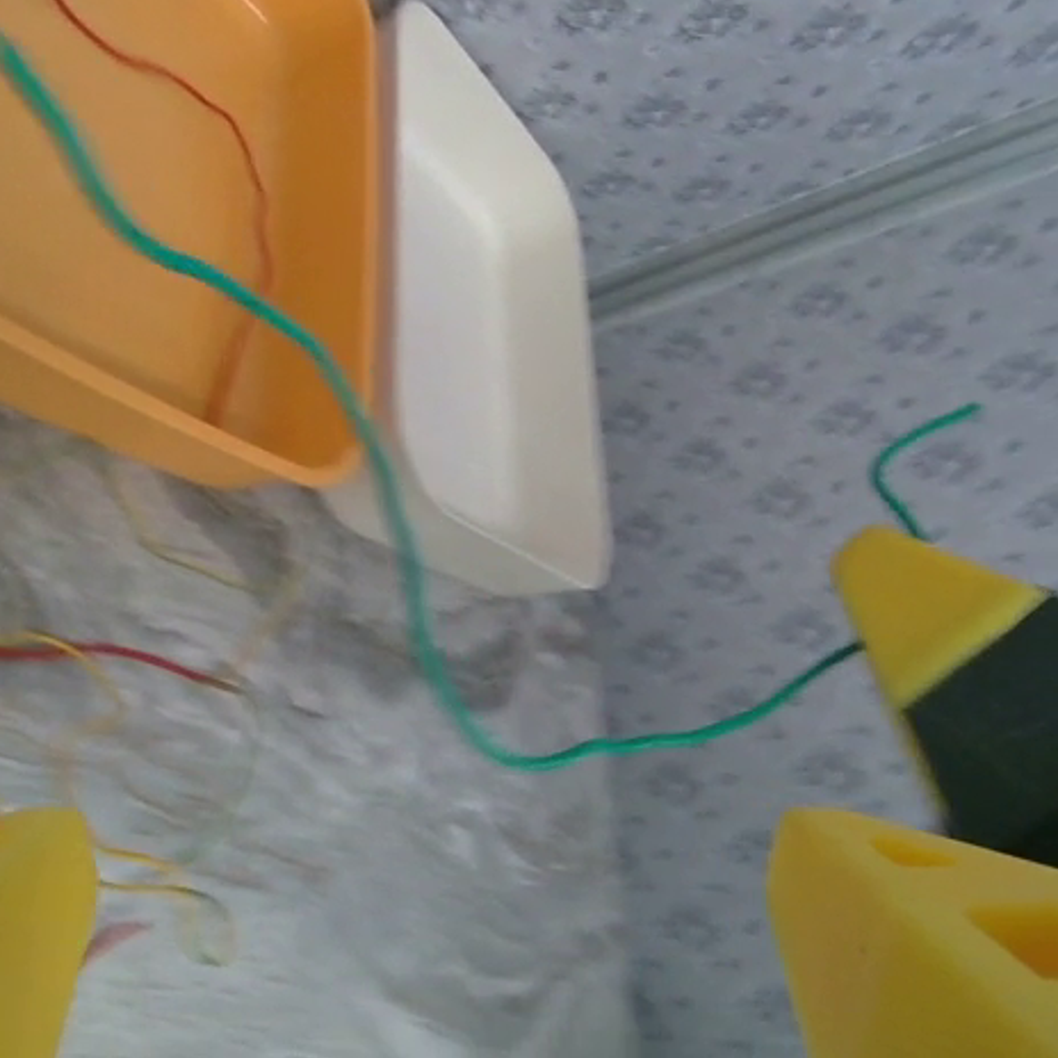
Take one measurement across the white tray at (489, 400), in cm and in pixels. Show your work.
Real span ~ 38.1 cm
Edges: (451, 37), (507, 593)
Span in the image = sqrt((507 - 451)**2 + (593 - 37)**2) = 559 px
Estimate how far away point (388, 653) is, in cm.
52.8
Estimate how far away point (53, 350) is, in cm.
29.1
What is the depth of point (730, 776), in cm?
75.0
